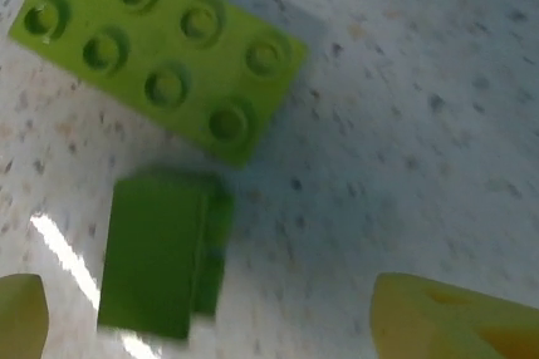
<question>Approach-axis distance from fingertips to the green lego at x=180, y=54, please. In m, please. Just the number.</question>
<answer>0.036</answer>
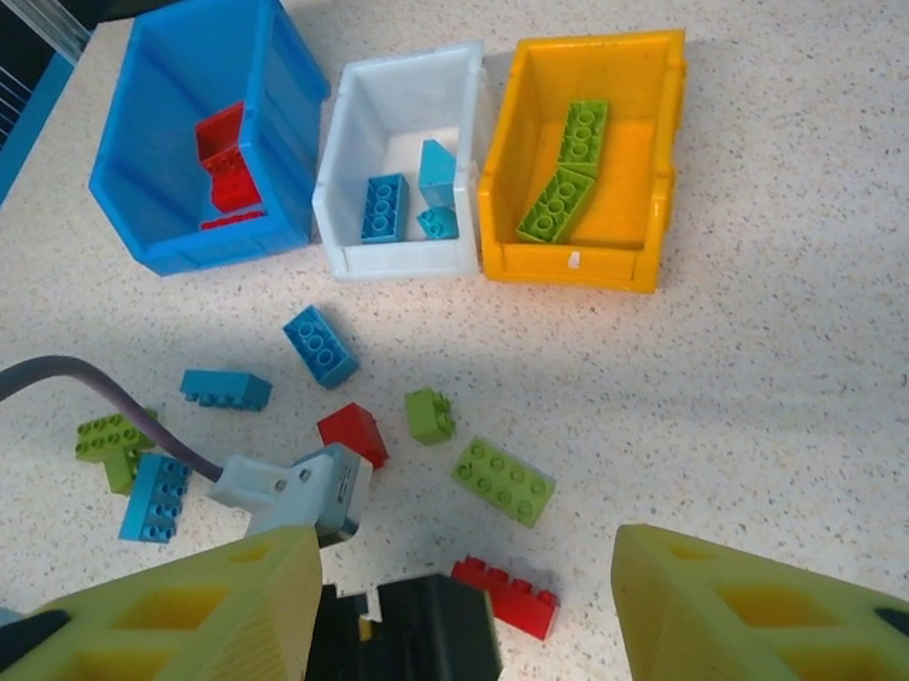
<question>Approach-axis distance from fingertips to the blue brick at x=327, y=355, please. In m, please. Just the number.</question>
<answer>0.316</answer>
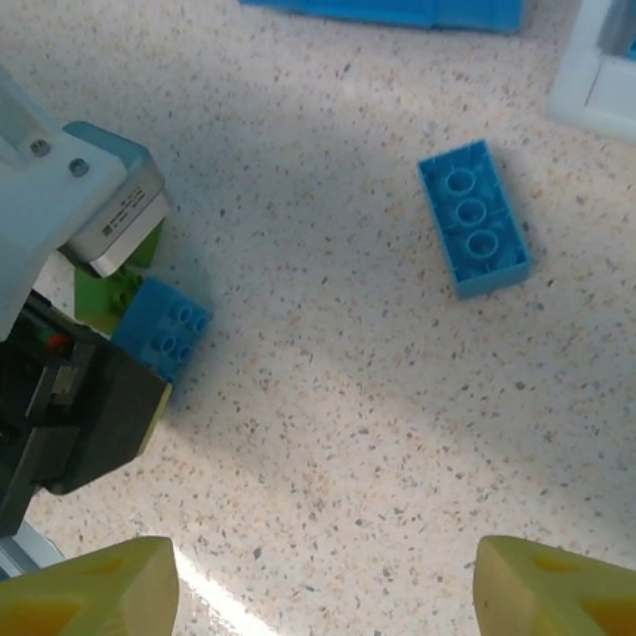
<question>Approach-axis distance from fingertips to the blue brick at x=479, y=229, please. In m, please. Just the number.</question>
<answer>0.180</answer>
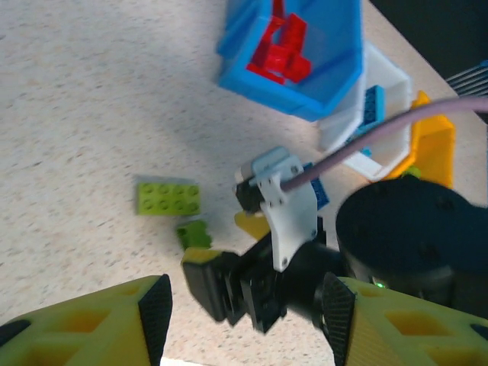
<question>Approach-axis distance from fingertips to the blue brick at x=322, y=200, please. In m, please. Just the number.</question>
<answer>0.292</answer>
